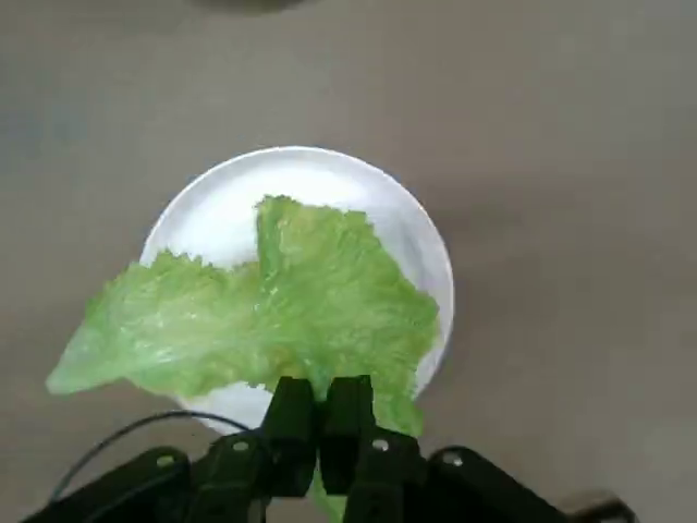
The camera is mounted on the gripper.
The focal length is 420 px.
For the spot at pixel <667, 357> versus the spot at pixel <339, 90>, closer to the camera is the spot at pixel <339, 90>.
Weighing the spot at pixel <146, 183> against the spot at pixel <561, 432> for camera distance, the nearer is the spot at pixel <146, 183>.
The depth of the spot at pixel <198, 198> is 23.3 cm.
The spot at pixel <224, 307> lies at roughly 14.8 cm from the camera.
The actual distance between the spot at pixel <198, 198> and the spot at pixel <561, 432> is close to 29.2 cm.
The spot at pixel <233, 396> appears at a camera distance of 25.8 cm.
